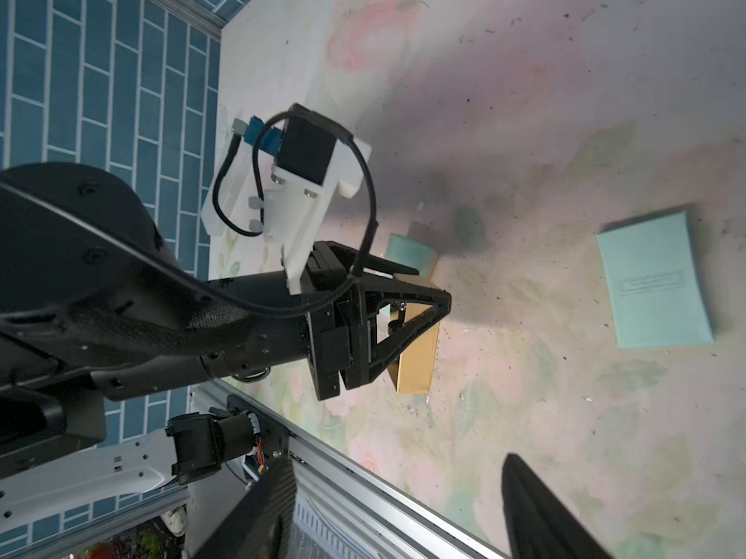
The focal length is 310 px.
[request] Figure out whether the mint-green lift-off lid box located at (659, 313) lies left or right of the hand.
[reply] right
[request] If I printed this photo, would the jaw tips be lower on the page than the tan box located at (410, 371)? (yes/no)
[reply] Yes.
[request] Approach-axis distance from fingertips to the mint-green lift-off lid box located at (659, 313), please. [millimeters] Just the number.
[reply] 121
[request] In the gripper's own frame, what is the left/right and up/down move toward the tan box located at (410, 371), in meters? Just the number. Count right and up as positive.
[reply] [+0.014, -0.061]
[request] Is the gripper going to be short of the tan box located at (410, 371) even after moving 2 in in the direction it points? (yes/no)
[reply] Yes.
